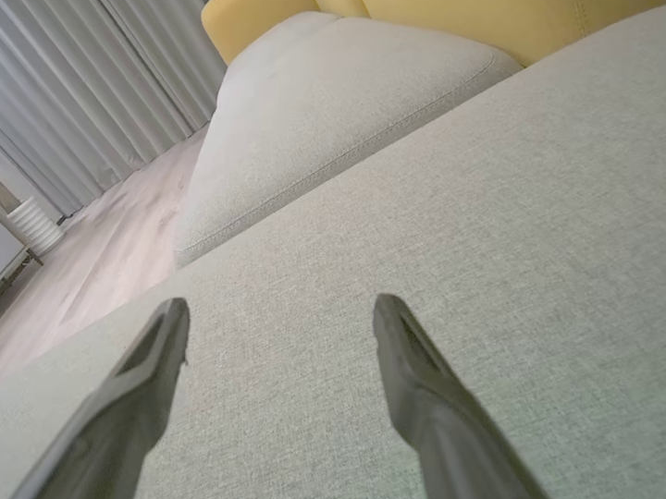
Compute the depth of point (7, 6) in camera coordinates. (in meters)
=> 3.111 meters
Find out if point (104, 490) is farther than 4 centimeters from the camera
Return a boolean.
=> true
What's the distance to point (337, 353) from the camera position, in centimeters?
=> 24.0 centimeters
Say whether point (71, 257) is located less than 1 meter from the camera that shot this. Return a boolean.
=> false
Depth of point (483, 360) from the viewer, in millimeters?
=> 200 millimeters
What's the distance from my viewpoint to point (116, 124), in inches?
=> 142.4 inches
